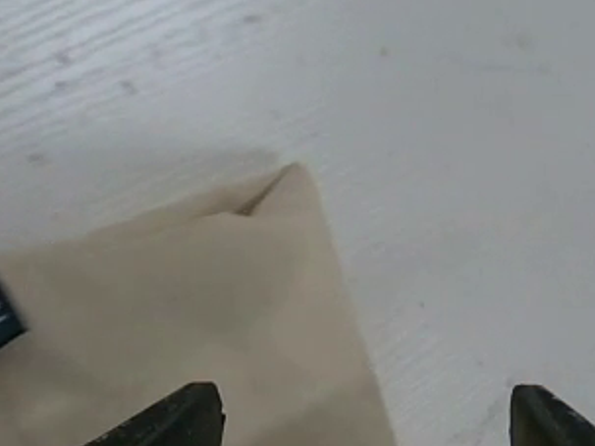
Tell me how far it is between point (334,421) and point (38,97).
(A) 8 centimeters
(B) 3 centimeters
(C) 13 centimeters
(D) 5 centimeters
(C)
Checking: how far is point (401,52) from my camera right now?
(A) 27 centimeters
(B) 101 centimeters
(C) 52 centimeters
(A)
What is the depth value of point (334,421)?
(A) 44 centimeters
(B) 26 centimeters
(C) 75 centimeters
(B)
